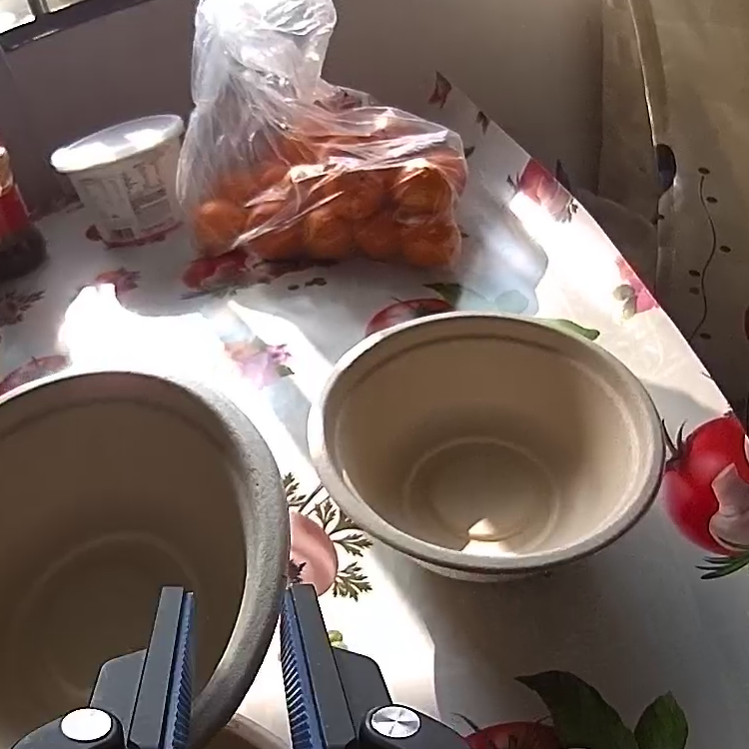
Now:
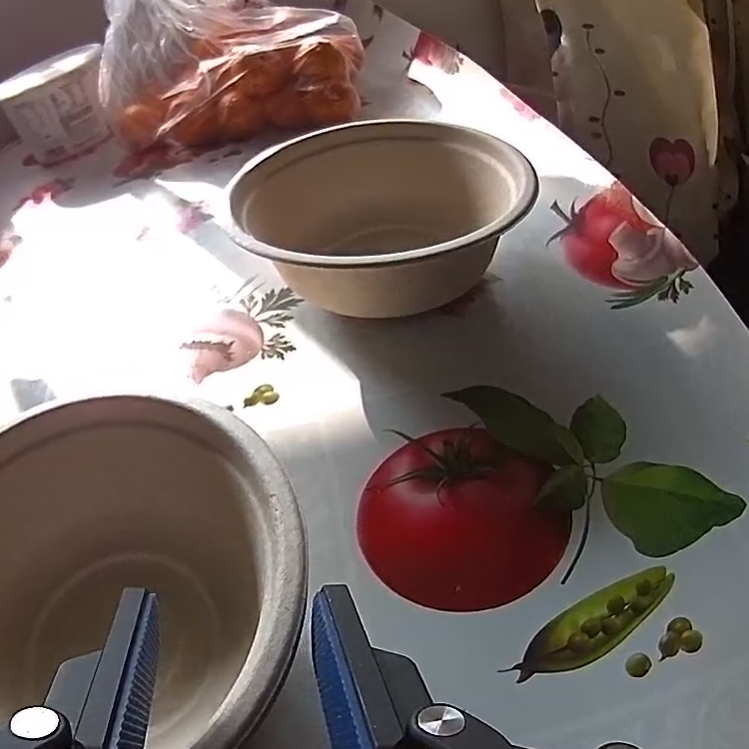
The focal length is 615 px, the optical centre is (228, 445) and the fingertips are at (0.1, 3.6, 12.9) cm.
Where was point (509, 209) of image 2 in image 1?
[630, 481]
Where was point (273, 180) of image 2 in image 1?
[372, 376]
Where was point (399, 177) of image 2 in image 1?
[510, 386]
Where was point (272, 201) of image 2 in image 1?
[368, 405]
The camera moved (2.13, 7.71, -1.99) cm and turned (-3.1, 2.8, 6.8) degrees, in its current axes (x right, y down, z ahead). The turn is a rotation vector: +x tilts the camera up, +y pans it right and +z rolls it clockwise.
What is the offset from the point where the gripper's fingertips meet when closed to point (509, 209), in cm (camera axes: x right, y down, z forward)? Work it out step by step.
In image 1: (630, 481)
Lens distortion: too large to triangulate
Depth ~ 21.2 cm
Right of the camera ~ 11.1 cm
Down from the camera ~ -9.3 cm
From the fingertips = (right, down, depth) - fingertips = (11.1, -9.3, 21.2) - (0.1, 3.6, 12.9) = (11.0, -12.9, 8.3) cm
Between the fingers? no
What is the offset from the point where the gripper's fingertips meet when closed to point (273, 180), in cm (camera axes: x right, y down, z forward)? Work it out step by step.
In image 1: (372, 376)
Lens distortion: too large to triangulate
Depth ~ 26.8 cm
Right of the camera ~ 2.1 cm
Down from the camera ~ -12.4 cm
From the fingertips = (right, down, depth) - fingertips = (2.1, -12.4, 26.8) - (0.1, 3.6, 12.9) = (2.0, -16.0, 13.9) cm
Between the fingers? no
